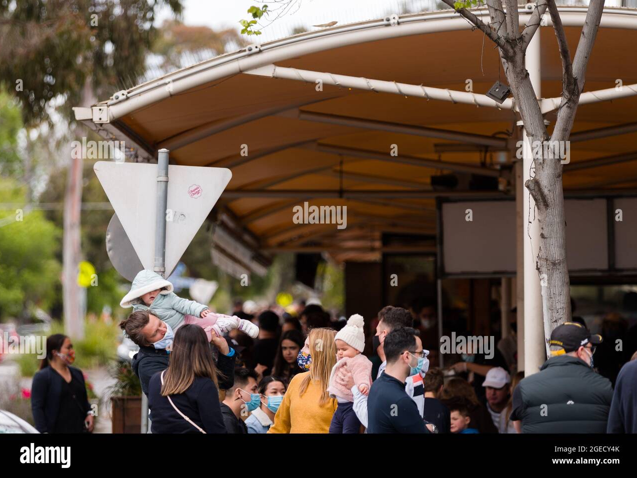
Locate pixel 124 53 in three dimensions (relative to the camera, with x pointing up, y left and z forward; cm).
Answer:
(343, 359, 1655)

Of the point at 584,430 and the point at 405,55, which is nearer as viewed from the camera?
the point at 584,430

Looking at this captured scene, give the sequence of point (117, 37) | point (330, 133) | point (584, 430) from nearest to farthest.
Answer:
point (584, 430), point (330, 133), point (117, 37)

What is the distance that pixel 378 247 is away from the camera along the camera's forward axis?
20.5 meters

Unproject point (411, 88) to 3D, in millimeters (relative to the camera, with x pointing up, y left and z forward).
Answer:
(1096, -678, 6534)

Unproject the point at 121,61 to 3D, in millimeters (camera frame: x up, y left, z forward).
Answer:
(3289, 3646, 16583)

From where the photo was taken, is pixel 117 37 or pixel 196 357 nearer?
pixel 196 357

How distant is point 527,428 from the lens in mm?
4698

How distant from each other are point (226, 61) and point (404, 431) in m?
3.27

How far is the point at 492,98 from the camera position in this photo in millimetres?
6084

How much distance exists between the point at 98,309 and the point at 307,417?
4780 cm

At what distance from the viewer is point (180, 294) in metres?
41.4

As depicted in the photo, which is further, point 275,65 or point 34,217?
point 34,217

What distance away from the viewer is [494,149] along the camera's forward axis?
1089 centimetres

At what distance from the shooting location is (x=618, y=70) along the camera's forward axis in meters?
7.48

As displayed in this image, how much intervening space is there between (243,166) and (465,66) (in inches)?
165

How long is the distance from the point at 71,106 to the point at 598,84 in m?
13.8

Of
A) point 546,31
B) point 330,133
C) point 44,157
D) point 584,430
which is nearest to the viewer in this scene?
point 584,430

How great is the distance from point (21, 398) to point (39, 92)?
209 inches

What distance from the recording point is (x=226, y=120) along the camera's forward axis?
831 cm

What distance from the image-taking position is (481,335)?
1393 centimetres

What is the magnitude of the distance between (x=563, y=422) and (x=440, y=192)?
24.6ft

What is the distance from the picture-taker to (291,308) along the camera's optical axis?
1374 inches
